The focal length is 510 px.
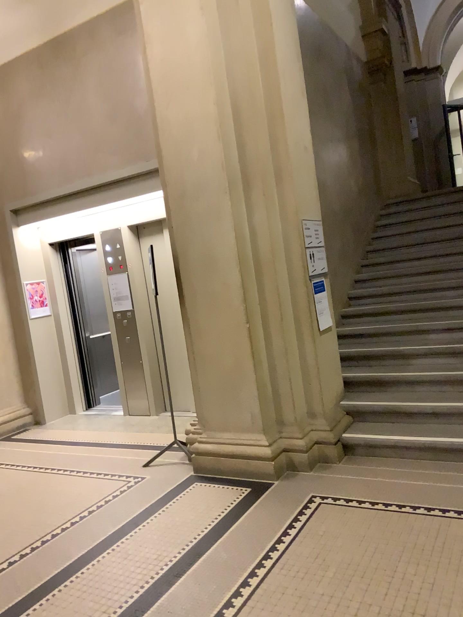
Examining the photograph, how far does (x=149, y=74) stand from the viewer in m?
3.84

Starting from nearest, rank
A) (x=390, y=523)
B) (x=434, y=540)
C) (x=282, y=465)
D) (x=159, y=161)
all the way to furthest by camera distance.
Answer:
1. (x=434, y=540)
2. (x=390, y=523)
3. (x=282, y=465)
4. (x=159, y=161)

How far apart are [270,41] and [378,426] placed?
301 centimetres

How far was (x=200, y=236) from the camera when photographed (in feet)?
12.5

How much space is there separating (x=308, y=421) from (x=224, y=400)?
2.18ft

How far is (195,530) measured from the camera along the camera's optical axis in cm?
306

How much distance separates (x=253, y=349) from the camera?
3.81 m

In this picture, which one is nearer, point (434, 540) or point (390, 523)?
point (434, 540)

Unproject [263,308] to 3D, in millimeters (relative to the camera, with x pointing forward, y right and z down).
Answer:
(3803, 241, 50)

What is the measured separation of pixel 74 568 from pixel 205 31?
11.5 feet

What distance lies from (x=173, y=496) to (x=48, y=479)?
4.35ft

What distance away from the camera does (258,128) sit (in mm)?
3775

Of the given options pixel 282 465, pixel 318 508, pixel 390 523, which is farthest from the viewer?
pixel 282 465

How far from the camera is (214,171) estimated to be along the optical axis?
3.69 metres

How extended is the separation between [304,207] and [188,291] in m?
1.10

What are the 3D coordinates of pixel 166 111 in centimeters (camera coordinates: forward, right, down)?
(383, -48, -143)

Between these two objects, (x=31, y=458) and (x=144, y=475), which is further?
(x=31, y=458)

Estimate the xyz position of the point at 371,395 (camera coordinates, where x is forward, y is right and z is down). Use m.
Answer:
(4.32, 1.19, 0.79)

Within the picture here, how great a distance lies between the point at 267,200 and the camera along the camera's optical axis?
3.80m

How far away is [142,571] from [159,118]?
305cm

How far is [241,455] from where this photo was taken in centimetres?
378

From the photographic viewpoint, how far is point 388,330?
4805 millimetres

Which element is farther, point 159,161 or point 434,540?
point 159,161
